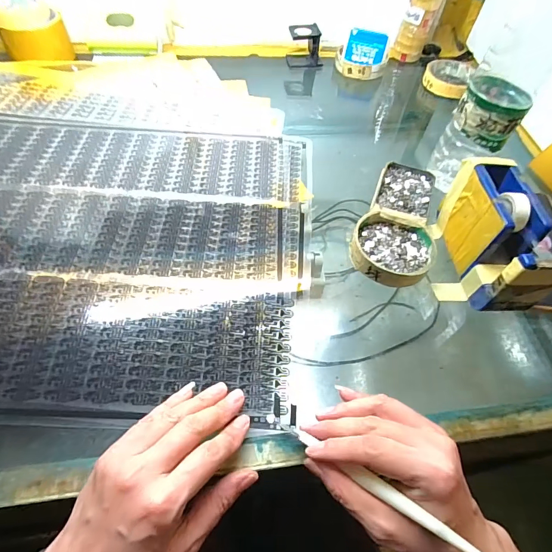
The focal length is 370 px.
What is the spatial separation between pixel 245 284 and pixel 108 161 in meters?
0.231

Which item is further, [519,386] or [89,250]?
[519,386]

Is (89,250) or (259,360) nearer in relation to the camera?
(259,360)

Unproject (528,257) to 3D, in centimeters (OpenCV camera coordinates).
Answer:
(19.6, -1.5, 28.6)

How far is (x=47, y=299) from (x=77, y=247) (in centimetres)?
5.8

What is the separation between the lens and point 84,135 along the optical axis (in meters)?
0.444

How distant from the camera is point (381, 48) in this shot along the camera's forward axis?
0.581 metres

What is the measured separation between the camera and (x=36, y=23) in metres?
0.524

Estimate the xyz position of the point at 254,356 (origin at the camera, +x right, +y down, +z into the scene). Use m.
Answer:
(-0.018, 0.067, 0.306)

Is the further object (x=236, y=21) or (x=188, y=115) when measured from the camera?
(x=236, y=21)

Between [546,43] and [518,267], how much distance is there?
409 millimetres

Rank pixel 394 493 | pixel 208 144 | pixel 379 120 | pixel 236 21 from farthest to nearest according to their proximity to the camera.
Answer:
1. pixel 379 120
2. pixel 236 21
3. pixel 208 144
4. pixel 394 493

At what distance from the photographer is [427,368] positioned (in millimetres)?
505

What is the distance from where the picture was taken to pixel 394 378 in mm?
496

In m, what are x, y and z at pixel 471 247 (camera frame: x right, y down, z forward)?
(0.187, -0.028, 0.353)

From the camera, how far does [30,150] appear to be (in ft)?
1.379

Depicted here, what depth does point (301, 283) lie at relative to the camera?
1.110ft

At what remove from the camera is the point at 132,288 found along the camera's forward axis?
0.322 metres

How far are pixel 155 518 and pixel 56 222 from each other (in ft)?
0.937

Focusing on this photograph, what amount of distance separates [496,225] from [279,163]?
23.7 centimetres

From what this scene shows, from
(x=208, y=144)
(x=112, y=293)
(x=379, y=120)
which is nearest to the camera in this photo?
(x=112, y=293)

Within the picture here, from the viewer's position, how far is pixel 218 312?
0.316 meters

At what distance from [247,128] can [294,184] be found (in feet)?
0.384
